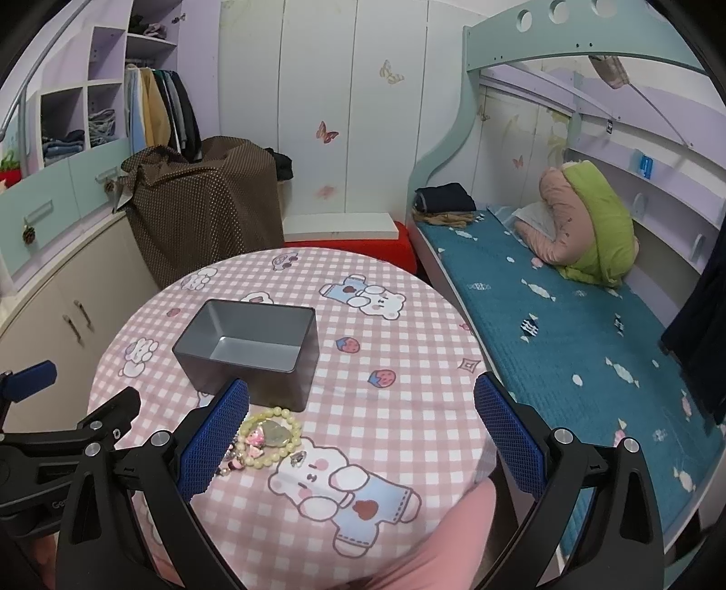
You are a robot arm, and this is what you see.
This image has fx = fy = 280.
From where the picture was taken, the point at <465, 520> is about 0.179m away.
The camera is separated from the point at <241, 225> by 0.903m.
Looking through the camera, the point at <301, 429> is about 0.263m away.
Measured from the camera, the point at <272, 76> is 1.130m away.
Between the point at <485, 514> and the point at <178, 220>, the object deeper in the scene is the point at <178, 220>.
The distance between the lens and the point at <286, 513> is 0.189m.
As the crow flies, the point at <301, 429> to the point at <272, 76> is 1.675m.
